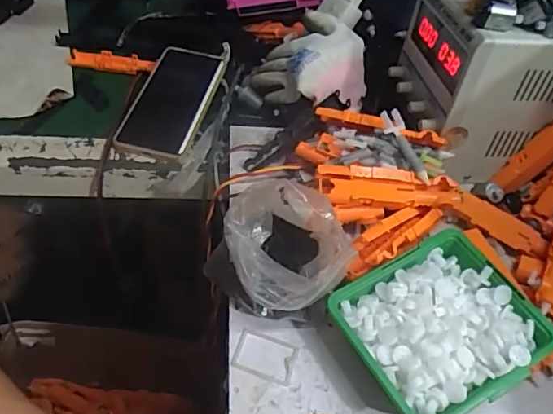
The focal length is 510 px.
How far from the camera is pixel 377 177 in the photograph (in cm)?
43.1

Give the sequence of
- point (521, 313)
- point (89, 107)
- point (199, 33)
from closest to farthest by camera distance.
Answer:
point (521, 313) → point (89, 107) → point (199, 33)

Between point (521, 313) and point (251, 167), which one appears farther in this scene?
point (251, 167)

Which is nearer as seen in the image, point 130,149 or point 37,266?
point 130,149

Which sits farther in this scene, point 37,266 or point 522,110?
point 37,266

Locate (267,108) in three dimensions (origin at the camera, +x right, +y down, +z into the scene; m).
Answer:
(-0.010, -0.110, 0.572)

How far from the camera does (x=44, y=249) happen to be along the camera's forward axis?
0.940 m

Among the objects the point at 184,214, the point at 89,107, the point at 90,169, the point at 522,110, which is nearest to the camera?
the point at 522,110

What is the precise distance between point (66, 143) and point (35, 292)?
1.854ft

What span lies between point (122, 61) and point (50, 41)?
0.107 m

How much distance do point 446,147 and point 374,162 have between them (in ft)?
0.225

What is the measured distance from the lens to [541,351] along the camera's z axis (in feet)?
1.146

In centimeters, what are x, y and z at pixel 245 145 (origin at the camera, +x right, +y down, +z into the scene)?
(-3.1, -6.1, 50.6)

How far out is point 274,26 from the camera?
2.089ft

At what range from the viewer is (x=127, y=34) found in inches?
25.51

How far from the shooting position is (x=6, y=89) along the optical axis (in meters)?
0.573

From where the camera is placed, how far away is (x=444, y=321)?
0.358 meters

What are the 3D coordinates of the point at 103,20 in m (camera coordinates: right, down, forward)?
(-0.239, -0.256, 0.689)

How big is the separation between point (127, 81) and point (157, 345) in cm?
41.5

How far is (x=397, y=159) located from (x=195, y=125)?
21.9cm

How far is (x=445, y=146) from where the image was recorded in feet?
1.492

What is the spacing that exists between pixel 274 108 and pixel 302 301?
260mm

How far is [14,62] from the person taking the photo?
2.008 ft
